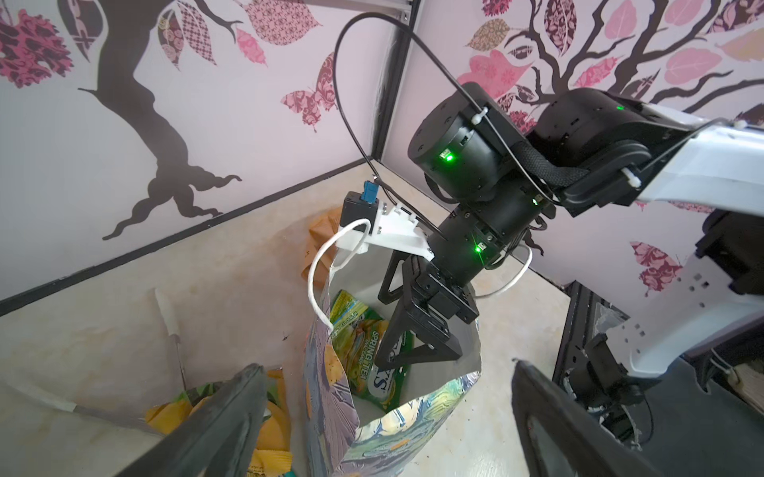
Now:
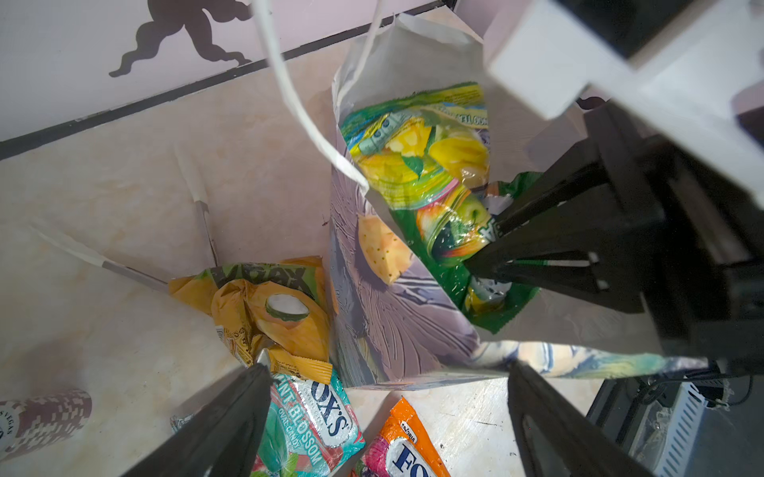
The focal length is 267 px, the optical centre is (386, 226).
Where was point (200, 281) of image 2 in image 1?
[176, 404]
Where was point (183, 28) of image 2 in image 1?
[171, 198]
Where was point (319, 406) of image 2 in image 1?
out of view
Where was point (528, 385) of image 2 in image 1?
on the gripper
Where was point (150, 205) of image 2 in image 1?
[124, 345]
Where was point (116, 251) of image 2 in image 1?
[85, 395]
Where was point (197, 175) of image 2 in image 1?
[172, 311]
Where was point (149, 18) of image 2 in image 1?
[146, 196]
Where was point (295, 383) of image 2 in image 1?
out of view
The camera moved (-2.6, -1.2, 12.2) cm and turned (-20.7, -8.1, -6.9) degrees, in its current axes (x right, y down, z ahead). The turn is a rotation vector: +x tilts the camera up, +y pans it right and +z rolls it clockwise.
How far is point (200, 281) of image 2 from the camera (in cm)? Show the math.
In image 1: (176, 404)
Lens distortion: small, but non-square pixels can throw off triangulation
Depth by eye ≈ 25.6 cm
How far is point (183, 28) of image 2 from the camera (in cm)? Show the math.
In image 1: (171, 198)
Lens distortion: small, but non-square pixels can throw off triangulation
Depth by eye ≈ 39.8 cm
